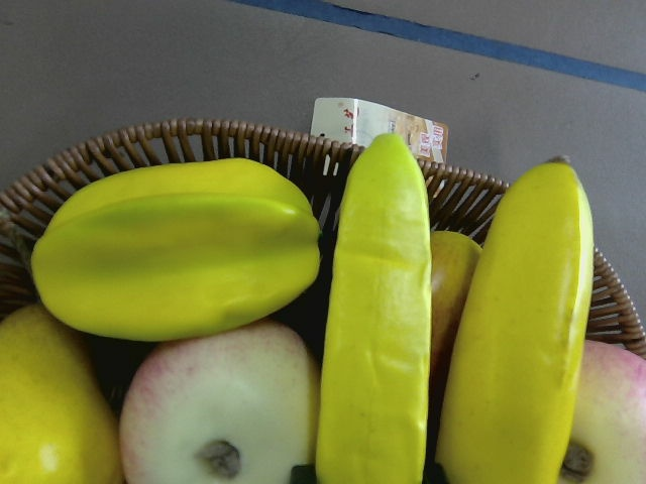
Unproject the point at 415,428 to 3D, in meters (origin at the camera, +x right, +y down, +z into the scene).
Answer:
(0.024, 0.050, 0.123)

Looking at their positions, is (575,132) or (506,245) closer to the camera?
(506,245)

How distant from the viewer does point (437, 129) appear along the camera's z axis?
24.5 centimetres

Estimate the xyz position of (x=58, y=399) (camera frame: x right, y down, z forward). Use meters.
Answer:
(-0.087, 0.052, 0.152)

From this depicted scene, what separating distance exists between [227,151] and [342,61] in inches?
3.53

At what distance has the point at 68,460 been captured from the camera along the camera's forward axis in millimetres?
143

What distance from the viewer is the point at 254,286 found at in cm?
15.9

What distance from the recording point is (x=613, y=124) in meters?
0.27

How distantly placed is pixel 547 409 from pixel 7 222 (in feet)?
0.65

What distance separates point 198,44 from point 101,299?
139mm

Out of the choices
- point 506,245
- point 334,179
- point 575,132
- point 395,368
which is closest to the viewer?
point 395,368

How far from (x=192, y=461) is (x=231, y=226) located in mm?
76

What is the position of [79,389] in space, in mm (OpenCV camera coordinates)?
(-83, 51, 158)

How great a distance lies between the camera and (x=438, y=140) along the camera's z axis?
0.24m

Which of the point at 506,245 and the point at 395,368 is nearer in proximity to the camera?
the point at 395,368

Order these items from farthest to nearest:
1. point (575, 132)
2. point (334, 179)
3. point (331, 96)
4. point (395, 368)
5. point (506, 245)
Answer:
point (575, 132) > point (331, 96) > point (334, 179) > point (506, 245) > point (395, 368)

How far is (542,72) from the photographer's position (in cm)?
25.9

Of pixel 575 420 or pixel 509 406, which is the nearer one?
pixel 509 406

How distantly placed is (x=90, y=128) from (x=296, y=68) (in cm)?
10.4

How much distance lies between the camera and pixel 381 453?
123 millimetres

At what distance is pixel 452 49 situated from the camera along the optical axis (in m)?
0.25

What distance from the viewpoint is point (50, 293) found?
0.514 ft

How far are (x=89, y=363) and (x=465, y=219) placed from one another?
0.547ft
